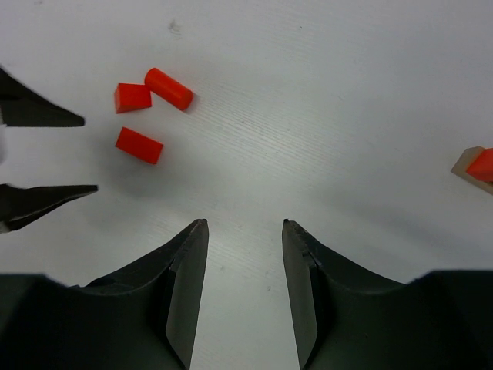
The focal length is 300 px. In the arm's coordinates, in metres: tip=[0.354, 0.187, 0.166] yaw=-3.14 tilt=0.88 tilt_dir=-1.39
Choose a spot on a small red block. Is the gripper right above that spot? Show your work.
Small red block: at (144, 148)
Spot straight below the gripper: (281, 204)
Error right in the picture: about -0.150 m
Error up in the picture: about 0.060 m
Picture right, in the arm's axes = (cos(yaw), sin(yaw)) = (cos(-3.14), sin(-3.14)) = (-1.000, -0.002)
Picture up, in the arm's axes = (-sin(yaw), cos(yaw)) = (0.002, -1.000)
Move = error right * picture right + error up * picture up = -0.150 * (-1.000, -0.002) + 0.060 * (0.002, -1.000) = (0.150, -0.060) m
Target = tip + move = (0.354, 0.187) + (0.150, -0.060) = (0.504, 0.127) m
Distance to move = sqrt(0.150^2 + (-0.060)^2) = 0.162 m
Lined up (within 0.02 m)? 0.162 >= 0.02, so no
